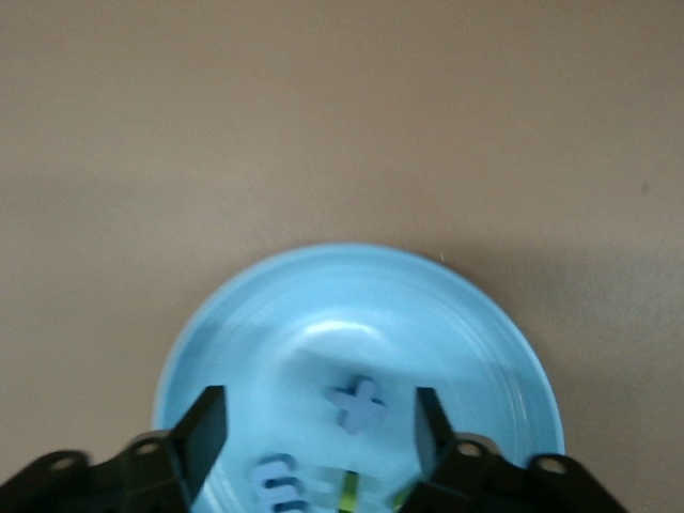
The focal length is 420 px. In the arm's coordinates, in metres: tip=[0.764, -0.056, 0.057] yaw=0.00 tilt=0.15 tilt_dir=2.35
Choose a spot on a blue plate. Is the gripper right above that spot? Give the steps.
Blue plate: pixel (319, 321)
Going straight down, the gripper lands at: (337, 380)
Gap right in the picture ≈ -0.009 m
Gap up in the picture ≈ 0.032 m
Picture right, in the arm's axes = (cos(yaw), sin(yaw)) = (cos(0.00), sin(0.00)) = (1.000, 0.000)
Picture up, in the arm's axes = (-sin(yaw), cos(yaw)) = (0.000, 1.000)
Move = gap right × picture right + gap up × picture up = -0.009 × (1.000, 0.000) + 0.032 × (0.000, 1.000) = (-0.009, 0.032) m
Target = tip + move = (0.764, -0.056) + (-0.009, 0.032) = (0.755, -0.024) m
Length of the move = √((-0.009)² + 0.032²) = 0.033 m
Lined up (within 0.02 m)? 0.033 ≥ 0.02, so no
